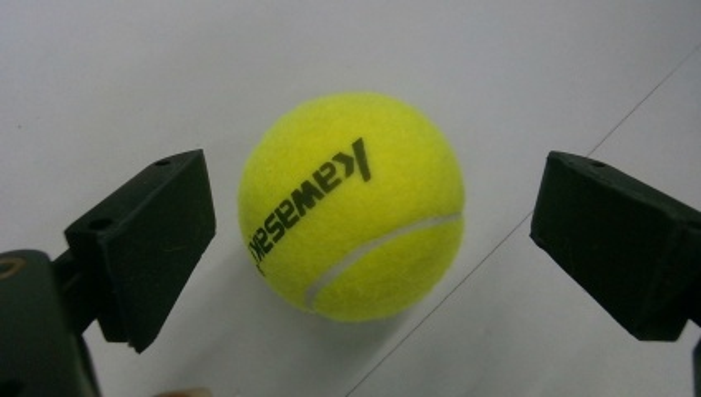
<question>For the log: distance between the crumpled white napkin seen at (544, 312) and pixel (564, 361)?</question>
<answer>This image doesn't seem to have a crumpled white napkin in it.</answer>
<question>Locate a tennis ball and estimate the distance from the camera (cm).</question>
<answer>(352, 205), 7.6 centimetres</answer>
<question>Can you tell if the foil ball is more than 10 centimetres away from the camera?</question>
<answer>The camera can't see the foil ball from here.</answer>
